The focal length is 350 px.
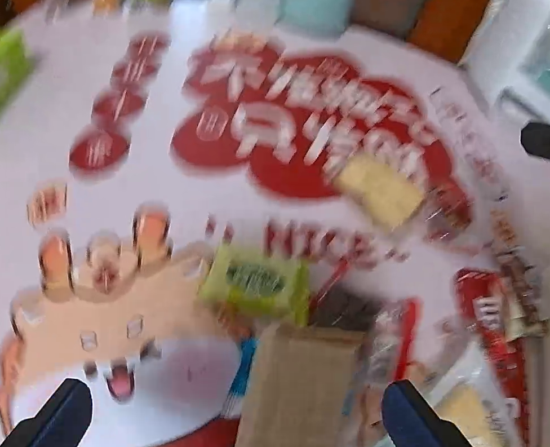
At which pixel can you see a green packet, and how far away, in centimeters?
(255, 283), 22.1 centimeters

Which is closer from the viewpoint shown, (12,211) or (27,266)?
(27,266)

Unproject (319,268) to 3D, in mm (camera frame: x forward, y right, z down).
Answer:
(257, 33, 33)

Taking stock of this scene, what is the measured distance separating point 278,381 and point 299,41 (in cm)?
46.2

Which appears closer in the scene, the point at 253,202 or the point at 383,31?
the point at 253,202

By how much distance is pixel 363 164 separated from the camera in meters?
0.293

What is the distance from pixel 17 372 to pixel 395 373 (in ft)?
0.849

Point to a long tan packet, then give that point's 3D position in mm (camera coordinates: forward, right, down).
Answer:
[292,416], at (166, 12, 102)

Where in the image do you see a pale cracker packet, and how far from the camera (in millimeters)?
(379, 187), 280 millimeters

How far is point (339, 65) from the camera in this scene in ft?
1.459

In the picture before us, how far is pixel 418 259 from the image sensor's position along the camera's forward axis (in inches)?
11.29

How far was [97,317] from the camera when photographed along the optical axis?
0.654 feet

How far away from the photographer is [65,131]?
283 mm

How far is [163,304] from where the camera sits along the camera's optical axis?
21.5cm

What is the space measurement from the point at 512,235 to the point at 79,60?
1.859 ft

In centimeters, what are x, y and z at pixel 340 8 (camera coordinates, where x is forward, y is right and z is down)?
(45.6, 10.9, -33.6)

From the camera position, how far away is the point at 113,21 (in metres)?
0.425

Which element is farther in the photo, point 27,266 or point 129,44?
point 129,44

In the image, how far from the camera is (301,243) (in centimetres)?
26.6

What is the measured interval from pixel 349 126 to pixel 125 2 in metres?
0.408
